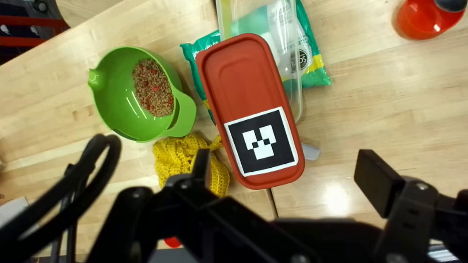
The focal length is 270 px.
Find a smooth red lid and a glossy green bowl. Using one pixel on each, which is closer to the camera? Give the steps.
Smooth red lid: at (245, 80), depth ~ 40.2 cm
Glossy green bowl: at (117, 98), depth ~ 58.5 cm
Compare the depths: 40.2 < 58.5
Closer to the camera: smooth red lid
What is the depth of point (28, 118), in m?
0.750
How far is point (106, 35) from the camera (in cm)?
60.4
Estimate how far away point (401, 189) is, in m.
0.121
